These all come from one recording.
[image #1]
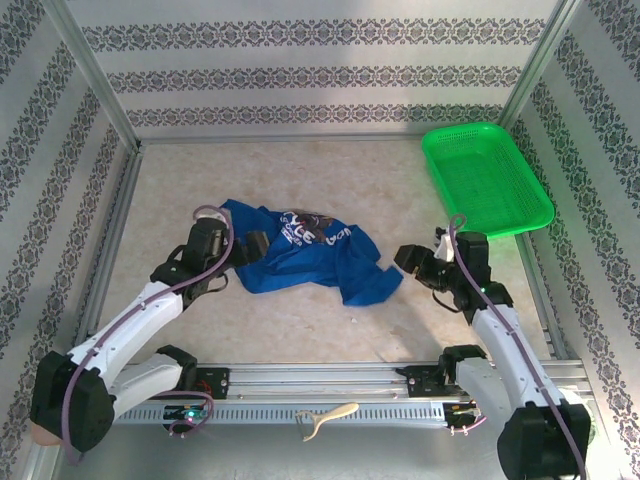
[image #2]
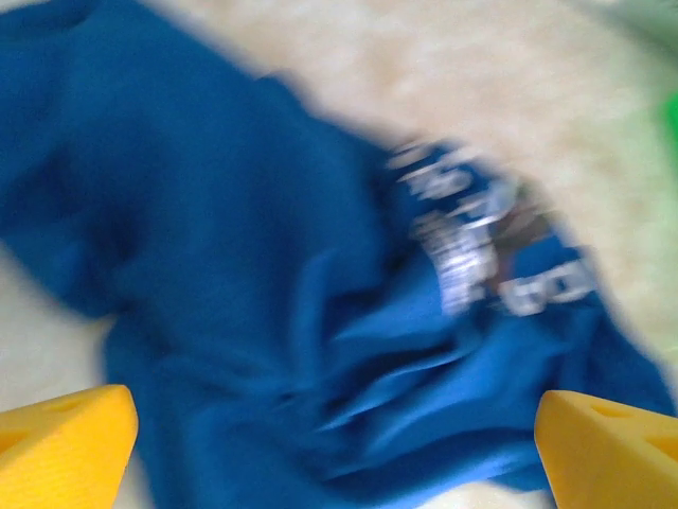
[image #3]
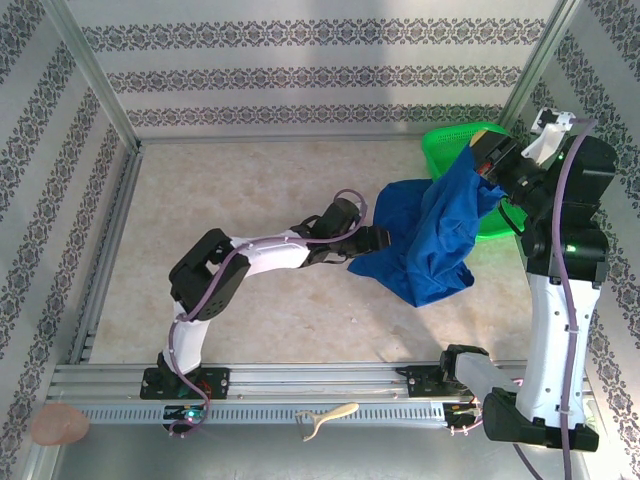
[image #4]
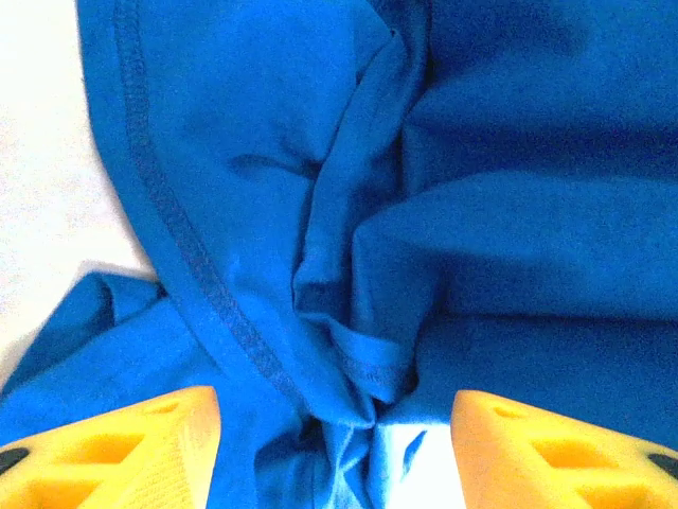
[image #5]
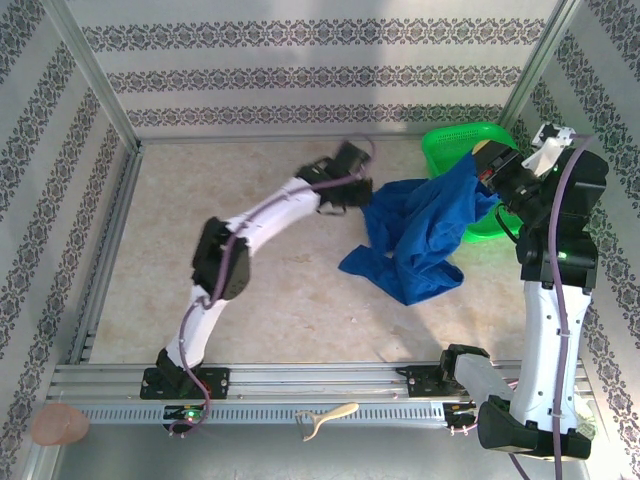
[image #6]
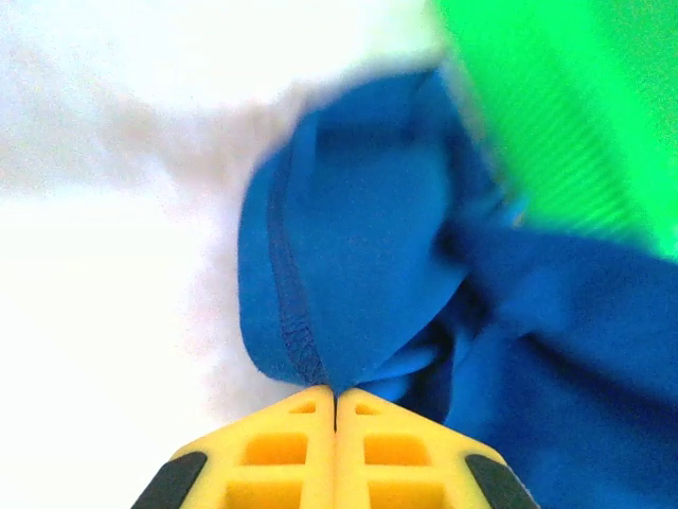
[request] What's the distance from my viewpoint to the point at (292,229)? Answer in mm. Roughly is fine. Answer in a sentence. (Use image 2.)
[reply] The point at (292,229) lies at roughly 192 mm from the camera.
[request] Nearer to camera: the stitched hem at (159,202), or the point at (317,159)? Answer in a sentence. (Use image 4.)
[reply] For the stitched hem at (159,202) versus the point at (317,159), closer to the camera is the stitched hem at (159,202).
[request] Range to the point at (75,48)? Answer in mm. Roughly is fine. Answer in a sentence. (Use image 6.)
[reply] As far as I can tell, the point at (75,48) is 216 mm from the camera.
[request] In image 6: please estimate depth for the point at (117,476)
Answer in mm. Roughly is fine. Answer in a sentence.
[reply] The point at (117,476) lies at roughly 200 mm from the camera.
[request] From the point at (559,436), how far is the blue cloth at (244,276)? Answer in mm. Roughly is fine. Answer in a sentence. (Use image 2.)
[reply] A string stretched from the point at (559,436) to the blue cloth at (244,276) would measure 135 mm.
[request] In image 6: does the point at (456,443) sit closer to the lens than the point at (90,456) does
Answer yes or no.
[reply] Yes
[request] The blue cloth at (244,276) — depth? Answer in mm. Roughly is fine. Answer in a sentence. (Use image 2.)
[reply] The range from the camera to the blue cloth at (244,276) is 186 mm.
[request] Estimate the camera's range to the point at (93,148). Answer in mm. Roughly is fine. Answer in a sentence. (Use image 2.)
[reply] From where the picture was taken, the point at (93,148) is about 186 mm away.
